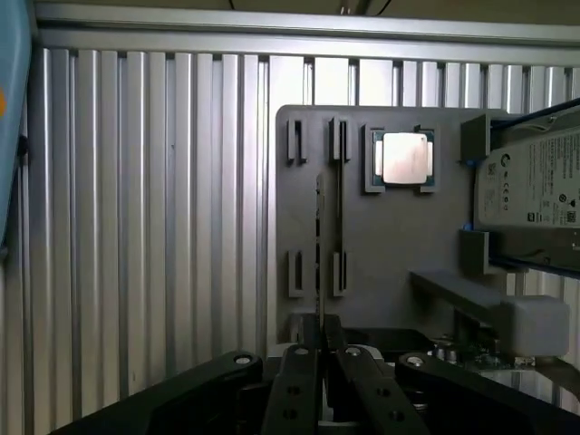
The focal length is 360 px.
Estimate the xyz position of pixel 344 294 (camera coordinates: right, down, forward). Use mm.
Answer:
(45, 59, 288)

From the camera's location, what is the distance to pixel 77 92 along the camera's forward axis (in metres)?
0.299

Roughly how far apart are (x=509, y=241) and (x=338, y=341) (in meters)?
0.206

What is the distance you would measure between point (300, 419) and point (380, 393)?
0.070ft

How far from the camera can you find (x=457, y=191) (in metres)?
0.310

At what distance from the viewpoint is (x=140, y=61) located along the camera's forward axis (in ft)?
0.986

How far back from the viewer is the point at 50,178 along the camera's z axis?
298 mm

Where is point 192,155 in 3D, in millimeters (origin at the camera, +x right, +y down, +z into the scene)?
(-83, -57, 307)

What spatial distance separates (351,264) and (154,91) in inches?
8.73

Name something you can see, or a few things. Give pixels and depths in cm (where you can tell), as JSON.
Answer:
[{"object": "silver processor", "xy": [404, 159], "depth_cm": 29.4}, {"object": "ram", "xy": [319, 241]}, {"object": "hard drive", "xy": [535, 204], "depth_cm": 23.7}, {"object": "grey holder plate", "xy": [390, 236], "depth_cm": 30.7}]

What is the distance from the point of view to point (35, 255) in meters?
0.299

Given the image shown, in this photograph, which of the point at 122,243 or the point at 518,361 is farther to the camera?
the point at 122,243

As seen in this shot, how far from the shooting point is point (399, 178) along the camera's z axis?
0.293 m

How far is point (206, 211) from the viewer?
30.8 cm

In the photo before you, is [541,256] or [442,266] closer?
[541,256]

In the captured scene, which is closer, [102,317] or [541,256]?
[541,256]

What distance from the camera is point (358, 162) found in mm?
304

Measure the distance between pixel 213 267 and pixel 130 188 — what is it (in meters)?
0.097
